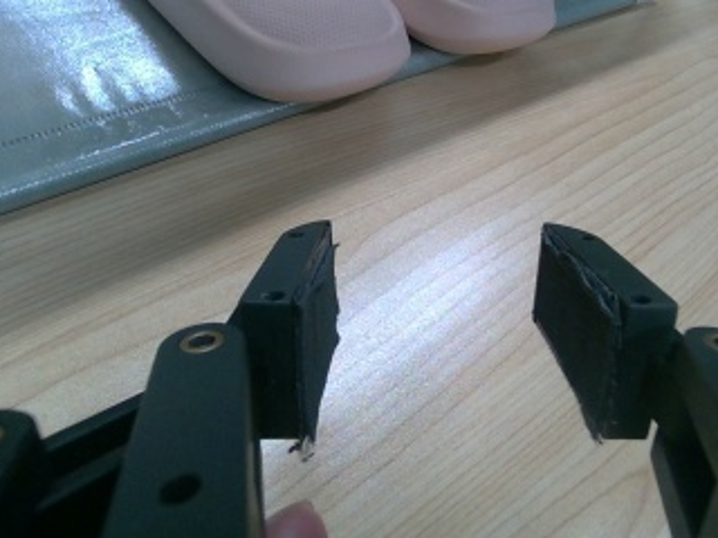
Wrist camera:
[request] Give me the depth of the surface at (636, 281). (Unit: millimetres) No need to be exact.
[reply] 79 mm
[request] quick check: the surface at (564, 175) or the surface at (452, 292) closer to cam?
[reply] the surface at (452, 292)
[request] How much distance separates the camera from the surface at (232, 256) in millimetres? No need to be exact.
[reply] 182 mm
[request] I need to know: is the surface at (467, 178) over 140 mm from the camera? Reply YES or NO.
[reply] YES
